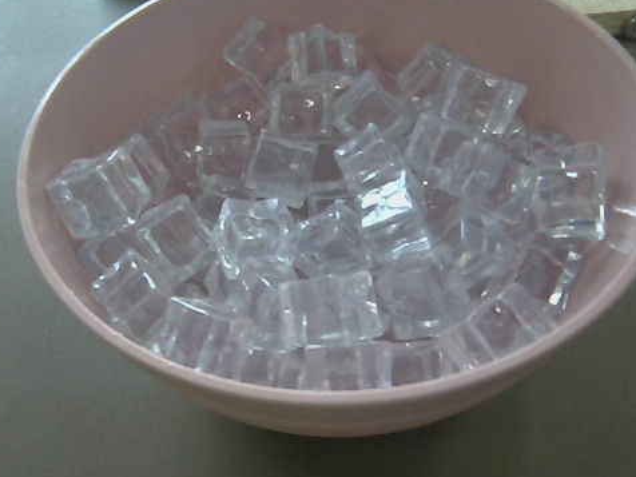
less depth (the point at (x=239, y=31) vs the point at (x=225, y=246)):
the point at (x=225, y=246)
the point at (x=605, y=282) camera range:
17 cm
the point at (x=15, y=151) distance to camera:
34 cm
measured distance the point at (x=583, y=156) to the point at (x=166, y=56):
16 cm
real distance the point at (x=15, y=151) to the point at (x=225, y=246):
19 cm
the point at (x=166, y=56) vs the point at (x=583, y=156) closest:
the point at (x=583, y=156)
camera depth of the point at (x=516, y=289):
18 cm
